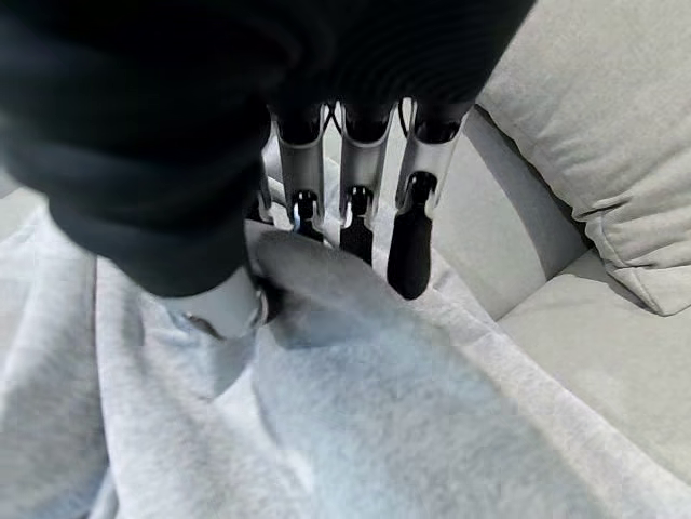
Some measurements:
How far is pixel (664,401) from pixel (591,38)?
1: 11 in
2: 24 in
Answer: 1: 11 in
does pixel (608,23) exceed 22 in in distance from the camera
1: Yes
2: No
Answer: 2: No
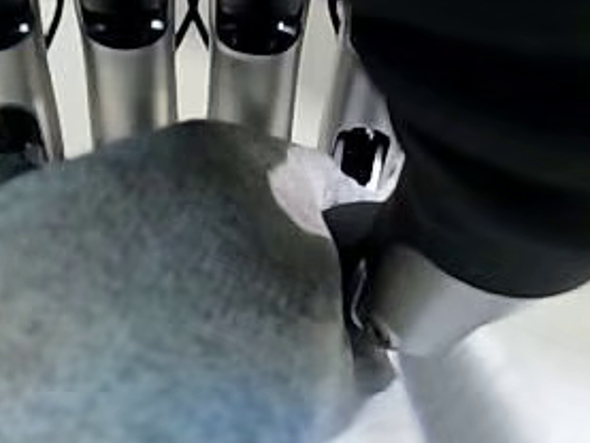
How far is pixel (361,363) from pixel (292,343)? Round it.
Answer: 1 in
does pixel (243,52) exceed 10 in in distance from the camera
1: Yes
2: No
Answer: 2: No
